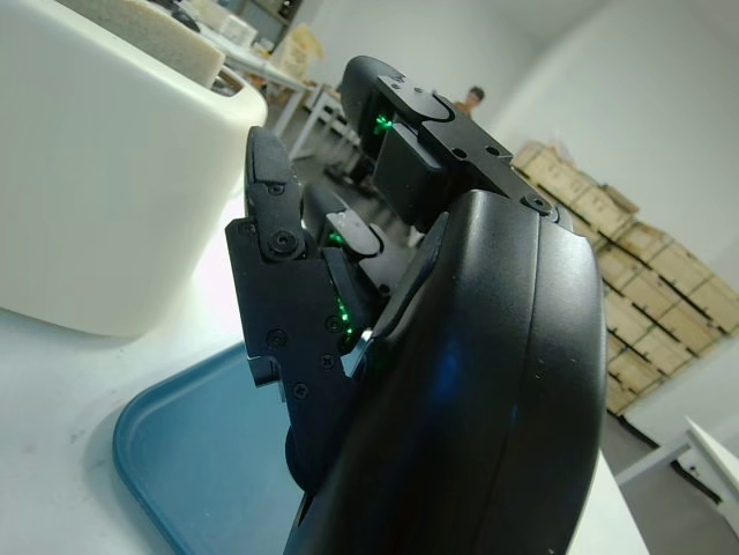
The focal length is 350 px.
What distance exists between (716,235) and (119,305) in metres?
4.258

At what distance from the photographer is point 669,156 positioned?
2.908m

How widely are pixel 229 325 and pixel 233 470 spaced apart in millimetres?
115

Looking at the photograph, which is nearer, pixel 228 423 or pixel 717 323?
pixel 228 423

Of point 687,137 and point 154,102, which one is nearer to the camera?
point 154,102

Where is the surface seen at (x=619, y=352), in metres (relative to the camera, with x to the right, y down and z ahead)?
(2.218, 0.681, 2.914)

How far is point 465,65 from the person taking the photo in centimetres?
403.3

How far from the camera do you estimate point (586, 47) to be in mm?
2944

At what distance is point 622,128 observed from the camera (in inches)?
116.18

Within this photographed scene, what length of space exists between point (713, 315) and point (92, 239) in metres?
3.858

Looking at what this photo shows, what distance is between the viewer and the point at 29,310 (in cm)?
19.5

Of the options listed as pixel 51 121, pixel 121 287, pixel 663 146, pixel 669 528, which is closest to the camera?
pixel 51 121

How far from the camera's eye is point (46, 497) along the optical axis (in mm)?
152

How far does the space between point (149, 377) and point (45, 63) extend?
0.174 metres

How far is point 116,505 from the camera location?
0.165 metres

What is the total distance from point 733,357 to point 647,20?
2.850 m

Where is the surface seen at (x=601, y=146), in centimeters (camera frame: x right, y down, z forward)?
(213.4, -109.6, 301.7)

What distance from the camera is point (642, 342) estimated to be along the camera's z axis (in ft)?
9.328

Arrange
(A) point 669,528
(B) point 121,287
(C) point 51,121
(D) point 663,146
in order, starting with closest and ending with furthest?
(C) point 51,121, (B) point 121,287, (A) point 669,528, (D) point 663,146

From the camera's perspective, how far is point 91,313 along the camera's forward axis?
20.4 cm

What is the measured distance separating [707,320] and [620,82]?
2.076m

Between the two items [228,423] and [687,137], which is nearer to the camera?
[228,423]

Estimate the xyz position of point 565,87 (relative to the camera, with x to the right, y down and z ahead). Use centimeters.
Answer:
(183.5, -162.5, 304.0)
